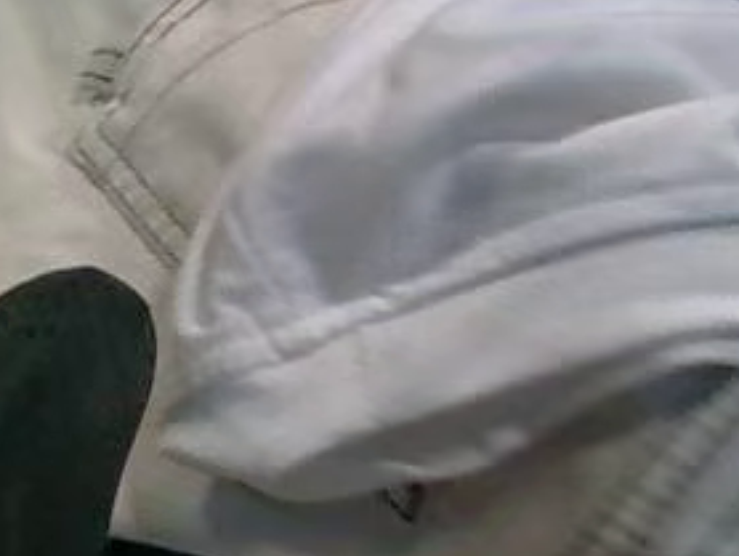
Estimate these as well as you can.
depth from camera for point x=301, y=41 approx. 0.250 meters
depth from camera for point x=612, y=285 approx. 0.155 meters
depth from camera for point x=150, y=184 approx. 0.240 meters
depth from camera for point x=623, y=509 approx. 0.161 meters
depth from camera for point x=51, y=222 approx. 0.238 meters
depth from camera for point x=144, y=6 approx. 0.282 meters
Point x=580, y=139 — depth? approx. 0.162 meters
Measure the straight-line distance from point x=623, y=509 to point x=612, y=285. approx. 0.034 meters
